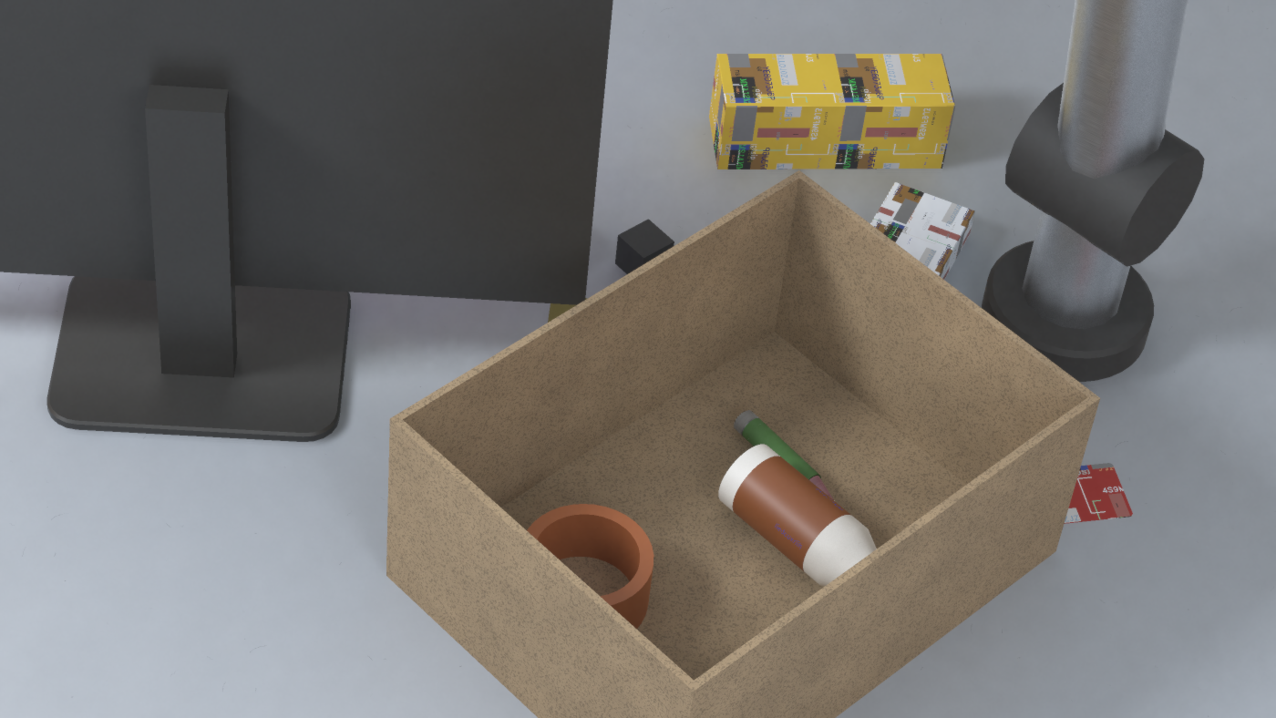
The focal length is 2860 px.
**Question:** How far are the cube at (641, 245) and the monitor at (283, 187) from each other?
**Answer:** 0.34 metres

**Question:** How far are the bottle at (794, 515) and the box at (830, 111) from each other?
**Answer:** 0.43 metres

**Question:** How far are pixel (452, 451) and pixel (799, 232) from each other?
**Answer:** 0.34 metres

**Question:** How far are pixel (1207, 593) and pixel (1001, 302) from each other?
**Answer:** 0.29 metres

